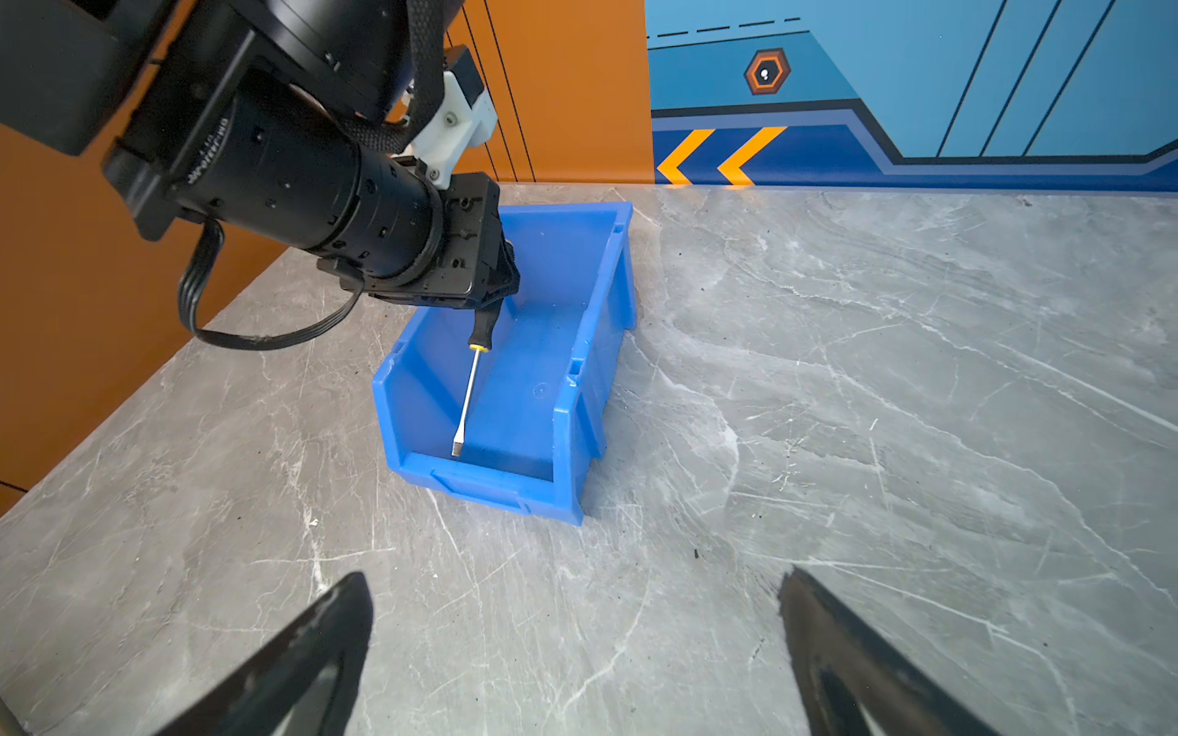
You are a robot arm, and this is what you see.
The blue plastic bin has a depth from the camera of 37.2 cm.
